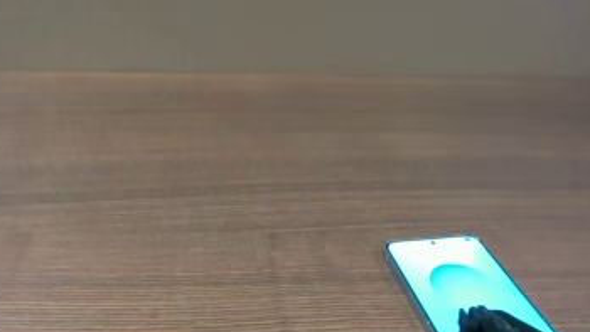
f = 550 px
Input: Compute the depth of the surface at (343, 128) in camera coordinates.
Output: Approximately 0.537 m.
Input: i need the depth for the surface at (162, 53)
Output: Estimated at 0.595 m.
Input: Is the separation between the surface at (403, 289) and the camera under 0.2 m?
Output: No
